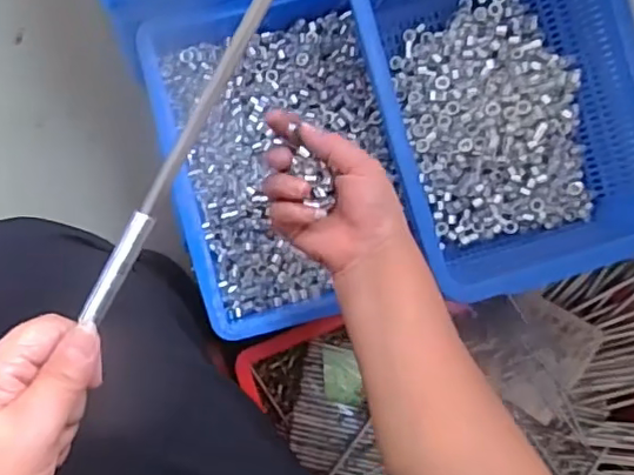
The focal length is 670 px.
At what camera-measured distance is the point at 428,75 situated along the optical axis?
25.76 inches

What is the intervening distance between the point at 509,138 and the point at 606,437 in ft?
1.07

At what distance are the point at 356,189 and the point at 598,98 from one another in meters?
0.29

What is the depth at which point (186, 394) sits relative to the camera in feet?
1.37

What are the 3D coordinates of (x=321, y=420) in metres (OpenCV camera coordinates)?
(0.001, 0.189, 0.697)

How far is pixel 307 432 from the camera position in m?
0.70

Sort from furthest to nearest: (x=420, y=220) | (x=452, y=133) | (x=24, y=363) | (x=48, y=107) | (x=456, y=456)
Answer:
(x=48, y=107), (x=452, y=133), (x=420, y=220), (x=456, y=456), (x=24, y=363)

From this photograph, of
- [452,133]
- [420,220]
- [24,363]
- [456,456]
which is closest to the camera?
[24,363]

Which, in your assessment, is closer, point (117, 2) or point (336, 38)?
point (117, 2)

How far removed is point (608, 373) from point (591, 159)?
21.2cm

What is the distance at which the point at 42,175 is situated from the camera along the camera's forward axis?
0.80 meters

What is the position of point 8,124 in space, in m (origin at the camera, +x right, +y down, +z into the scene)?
(-0.385, -0.142, 0.785)

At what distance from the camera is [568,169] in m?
0.69

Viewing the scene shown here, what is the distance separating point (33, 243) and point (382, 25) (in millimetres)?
417

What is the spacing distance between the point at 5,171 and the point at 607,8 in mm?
661

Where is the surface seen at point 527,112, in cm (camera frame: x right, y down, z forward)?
(18.6, -11.4, 65.4)

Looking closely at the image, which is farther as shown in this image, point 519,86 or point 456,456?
point 519,86

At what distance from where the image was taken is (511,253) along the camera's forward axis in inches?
25.52

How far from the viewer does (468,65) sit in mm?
654

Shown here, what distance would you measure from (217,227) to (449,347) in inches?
10.95

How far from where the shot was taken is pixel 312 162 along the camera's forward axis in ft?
1.68

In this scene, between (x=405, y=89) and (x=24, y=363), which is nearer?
(x=24, y=363)

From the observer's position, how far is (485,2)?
0.69 metres
